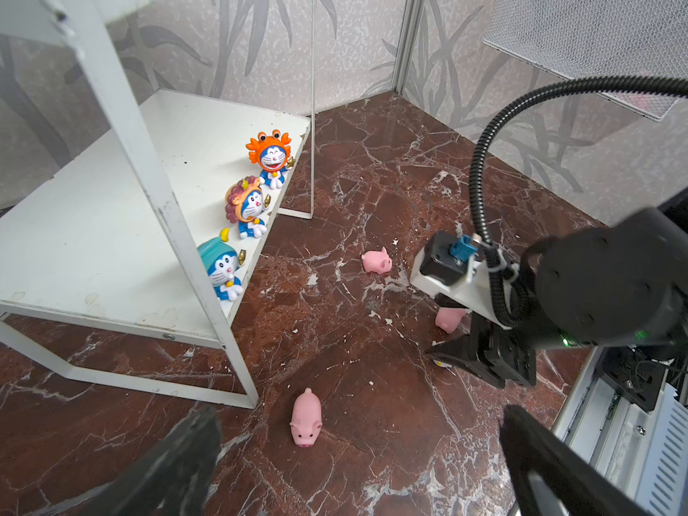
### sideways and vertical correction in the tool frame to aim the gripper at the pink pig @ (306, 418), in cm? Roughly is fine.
Left by 5cm, down by 19cm.

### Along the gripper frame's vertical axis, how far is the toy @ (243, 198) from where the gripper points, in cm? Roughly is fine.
Up by 3cm.

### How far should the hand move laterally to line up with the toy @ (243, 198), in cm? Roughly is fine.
Left by 9cm.

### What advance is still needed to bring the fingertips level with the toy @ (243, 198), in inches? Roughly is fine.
6in.

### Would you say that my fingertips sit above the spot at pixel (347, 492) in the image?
Yes.

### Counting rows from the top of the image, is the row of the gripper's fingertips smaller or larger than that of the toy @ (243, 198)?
Larger.

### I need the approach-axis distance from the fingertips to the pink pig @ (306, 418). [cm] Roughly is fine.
14cm.

